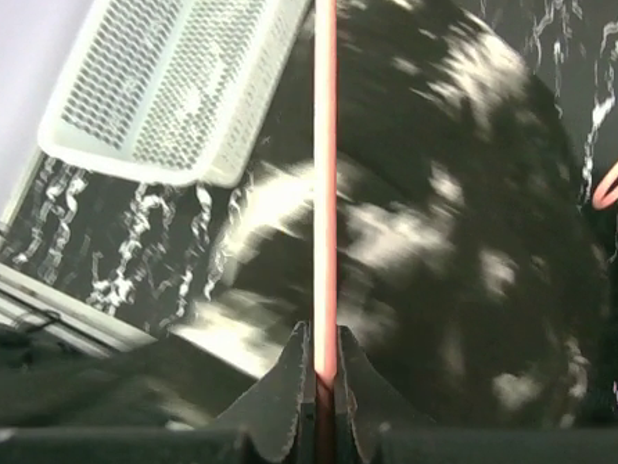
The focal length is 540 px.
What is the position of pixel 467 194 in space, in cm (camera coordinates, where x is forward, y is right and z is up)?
(21.6, 6.4, 1.5)

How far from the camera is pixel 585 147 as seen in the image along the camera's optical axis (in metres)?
0.492

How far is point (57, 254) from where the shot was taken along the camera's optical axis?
73.8cm

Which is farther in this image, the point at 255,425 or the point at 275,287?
the point at 275,287

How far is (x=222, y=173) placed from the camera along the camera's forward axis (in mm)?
590

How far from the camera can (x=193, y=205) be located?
0.665 meters

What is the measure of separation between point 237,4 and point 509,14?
0.352 m

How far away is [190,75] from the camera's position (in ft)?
2.392

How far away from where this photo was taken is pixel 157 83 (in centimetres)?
74.9

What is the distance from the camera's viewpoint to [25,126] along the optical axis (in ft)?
2.897

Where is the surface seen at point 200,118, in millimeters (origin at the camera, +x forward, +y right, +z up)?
(697, -136, 142)

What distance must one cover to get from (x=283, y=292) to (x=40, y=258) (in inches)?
26.75

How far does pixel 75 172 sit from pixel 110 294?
7.98 inches

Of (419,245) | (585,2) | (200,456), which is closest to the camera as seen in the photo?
(200,456)

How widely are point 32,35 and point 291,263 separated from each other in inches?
33.73

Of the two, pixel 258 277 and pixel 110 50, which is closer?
pixel 258 277

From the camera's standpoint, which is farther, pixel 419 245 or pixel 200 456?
pixel 419 245

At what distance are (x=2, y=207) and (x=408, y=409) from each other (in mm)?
925

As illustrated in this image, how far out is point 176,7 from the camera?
0.761 m

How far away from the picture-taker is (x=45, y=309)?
0.717 m

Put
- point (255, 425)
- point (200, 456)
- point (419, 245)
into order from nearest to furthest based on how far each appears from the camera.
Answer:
point (200, 456) < point (255, 425) < point (419, 245)

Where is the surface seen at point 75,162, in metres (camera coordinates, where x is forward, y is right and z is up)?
(0.621, -0.261, 0.077)

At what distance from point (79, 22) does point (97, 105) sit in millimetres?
305
